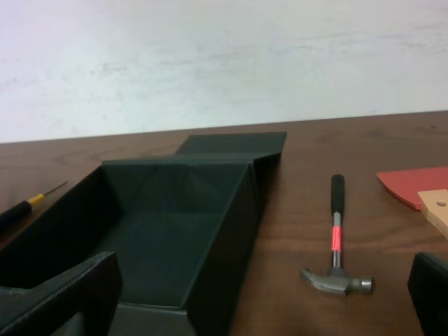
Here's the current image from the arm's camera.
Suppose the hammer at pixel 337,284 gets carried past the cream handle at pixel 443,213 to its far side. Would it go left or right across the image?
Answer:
Right
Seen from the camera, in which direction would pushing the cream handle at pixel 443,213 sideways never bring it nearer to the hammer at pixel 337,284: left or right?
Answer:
Right
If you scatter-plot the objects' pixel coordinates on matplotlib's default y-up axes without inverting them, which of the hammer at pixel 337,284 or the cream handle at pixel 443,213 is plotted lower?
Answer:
The cream handle
